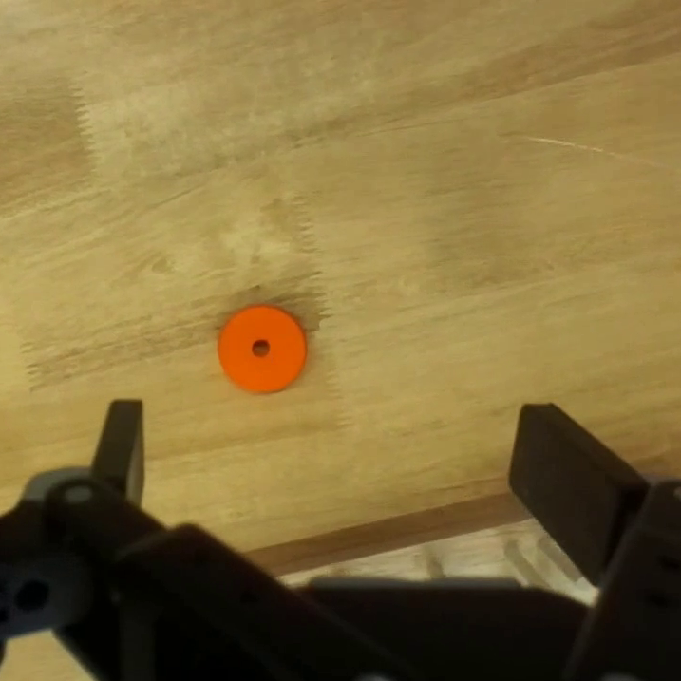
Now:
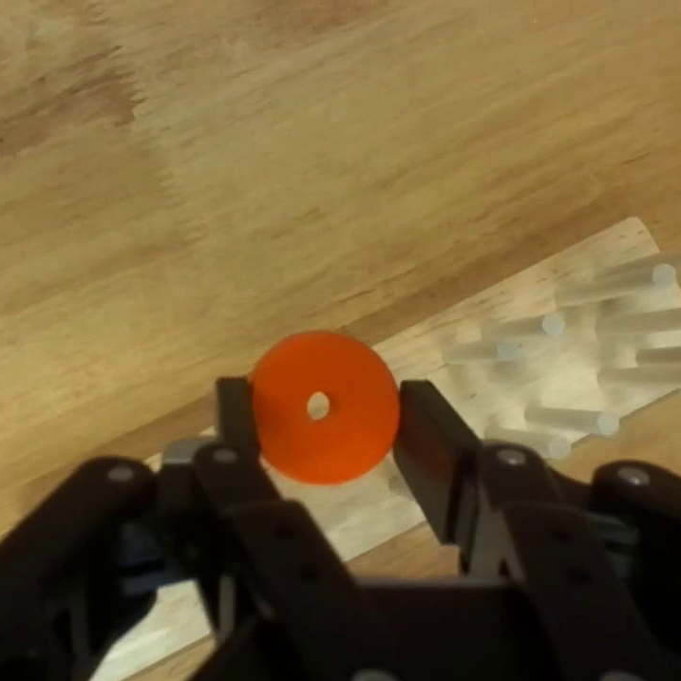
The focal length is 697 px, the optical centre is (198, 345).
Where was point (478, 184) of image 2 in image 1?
hidden
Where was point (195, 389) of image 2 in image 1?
[321, 527]
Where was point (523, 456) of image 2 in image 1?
on the gripper
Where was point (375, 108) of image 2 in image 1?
[505, 353]
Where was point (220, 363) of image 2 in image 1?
[342, 514]
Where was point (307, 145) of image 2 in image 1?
[445, 372]
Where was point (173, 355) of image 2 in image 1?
[310, 502]
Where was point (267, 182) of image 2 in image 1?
[407, 394]
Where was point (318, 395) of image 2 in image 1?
hidden
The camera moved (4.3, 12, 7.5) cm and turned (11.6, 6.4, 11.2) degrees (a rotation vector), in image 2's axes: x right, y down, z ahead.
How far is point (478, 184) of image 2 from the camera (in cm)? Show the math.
In image 1: hidden, so can't triangulate
Depth ~ 23.0 cm
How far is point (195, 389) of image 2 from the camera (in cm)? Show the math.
In image 1: (321, 527)
Lens distortion: small
Corrected for the turn = (321, 527) rotated by (-11.6, -6.4, -11.2) degrees = (297, 661)
Disparity in y = 661 - 389 = 272 px
Pixels from centre = 661 - 345 = 316 px
Depth = (focal length * move down - pixels from centre * move ahead) / disparity = (697 * 12 - 316 * 7.5) / 272 = (8364 - 2370) / 272 = 5994 / 272 = 22.0 cm
